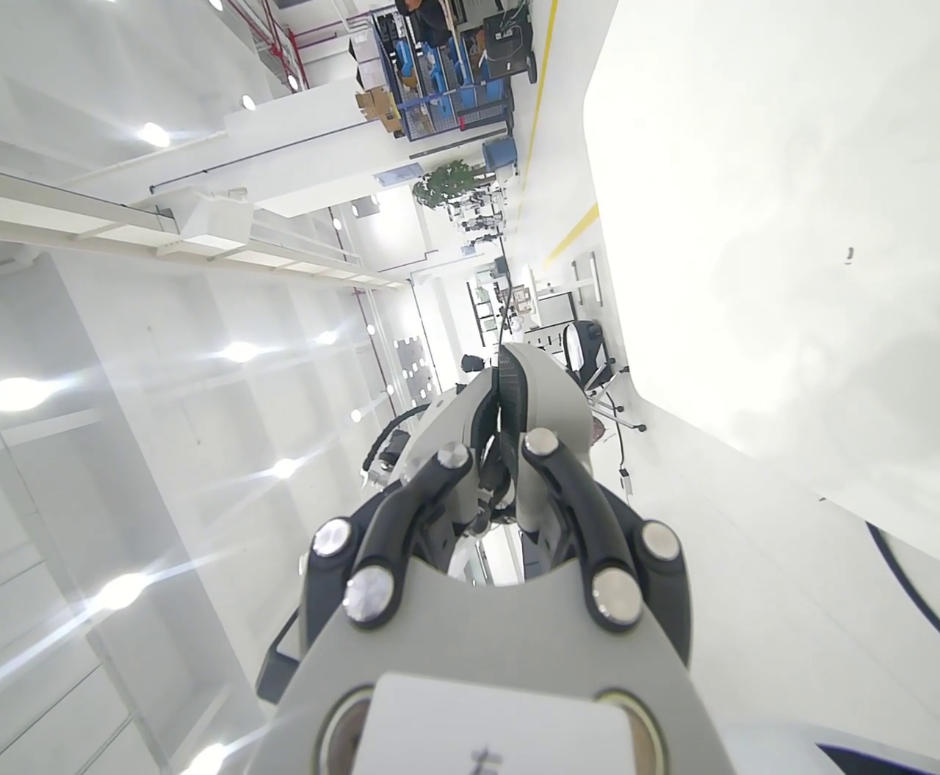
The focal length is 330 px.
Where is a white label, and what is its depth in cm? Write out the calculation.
Position in the image: (422, 725)
Edges: (366, 724), (628, 724)
Span in the image = 628 - 366 = 262 px
Physical span ≈ 3.5 cm
Depth = focal length × physical span / span in the image = 330 × 3.5 / 262 = 4.4 cm
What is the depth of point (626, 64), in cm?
44.0
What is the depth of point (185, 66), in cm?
443.4
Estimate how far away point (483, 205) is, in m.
6.51
